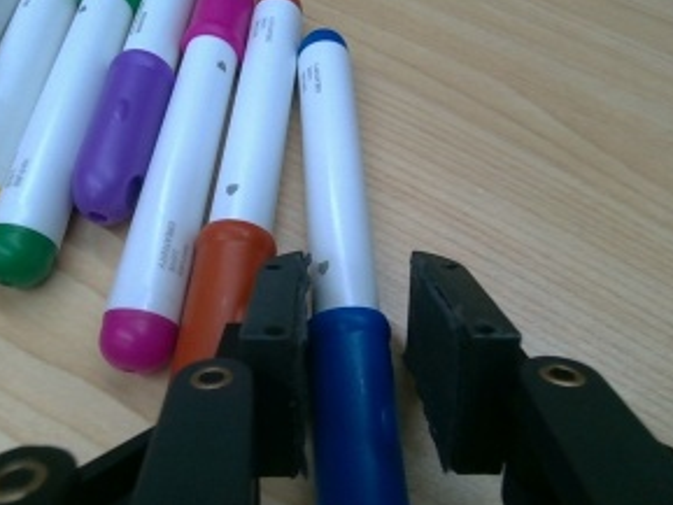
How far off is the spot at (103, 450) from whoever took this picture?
9.5 centimeters.
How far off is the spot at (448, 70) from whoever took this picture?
15.9 centimeters.
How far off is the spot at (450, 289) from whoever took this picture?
8.2 centimeters.
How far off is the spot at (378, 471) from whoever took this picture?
7.4 centimeters.
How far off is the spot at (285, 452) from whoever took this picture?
7.2 centimeters.
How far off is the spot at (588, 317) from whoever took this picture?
12.1 centimeters.
